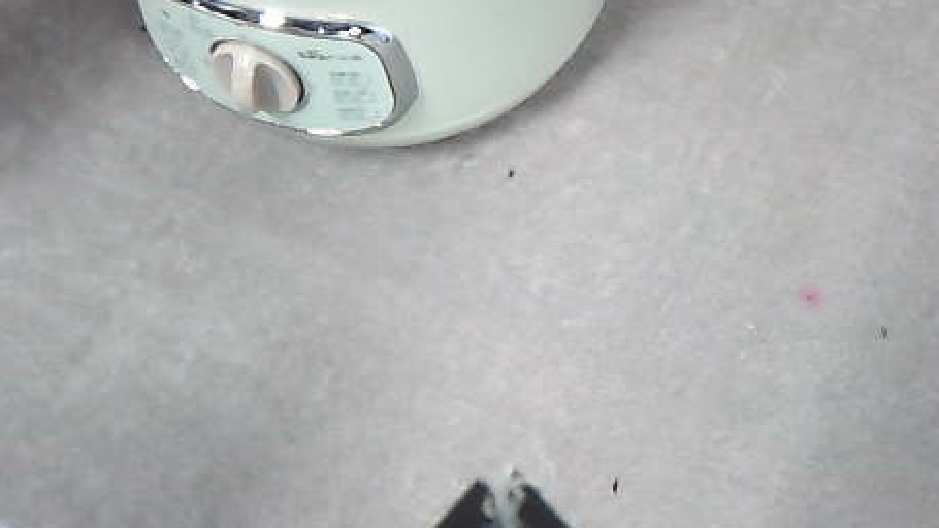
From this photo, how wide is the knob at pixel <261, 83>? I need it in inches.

1.4 inches.

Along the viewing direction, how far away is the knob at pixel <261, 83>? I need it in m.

0.390 meters.

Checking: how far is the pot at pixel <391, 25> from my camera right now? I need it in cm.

37.1 centimeters.

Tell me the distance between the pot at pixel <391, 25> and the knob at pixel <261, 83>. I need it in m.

0.063 meters.

